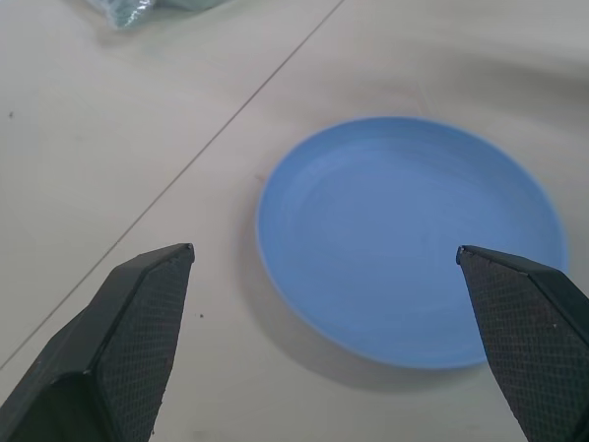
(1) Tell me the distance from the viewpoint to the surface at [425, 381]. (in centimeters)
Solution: 20.4 centimeters
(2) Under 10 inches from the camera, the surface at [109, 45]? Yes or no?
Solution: no
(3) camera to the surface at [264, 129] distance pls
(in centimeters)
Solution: 34.2 centimeters
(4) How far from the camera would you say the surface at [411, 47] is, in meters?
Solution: 0.412 meters
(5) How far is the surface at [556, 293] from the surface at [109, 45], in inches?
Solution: 19.4 inches
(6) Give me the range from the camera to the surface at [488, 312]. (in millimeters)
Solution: 89 millimeters
